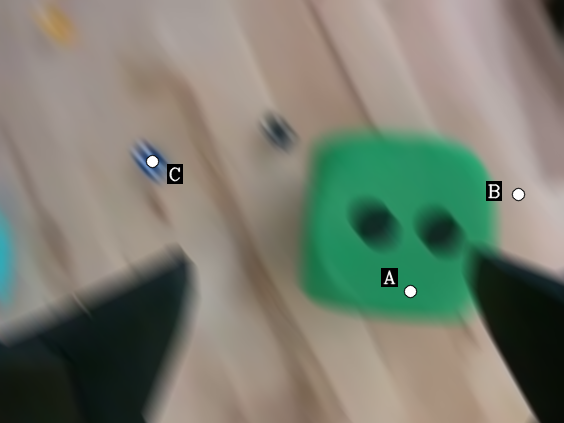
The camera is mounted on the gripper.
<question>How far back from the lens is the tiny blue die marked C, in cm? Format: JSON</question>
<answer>{"estimate_cm": 23.1}</answer>
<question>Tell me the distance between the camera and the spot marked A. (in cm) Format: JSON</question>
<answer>{"estimate_cm": 15.1}</answer>
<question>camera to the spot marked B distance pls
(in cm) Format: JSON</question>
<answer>{"estimate_cm": 22.7}</answer>
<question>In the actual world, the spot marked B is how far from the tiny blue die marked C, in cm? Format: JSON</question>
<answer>{"estimate_cm": 22.3}</answer>
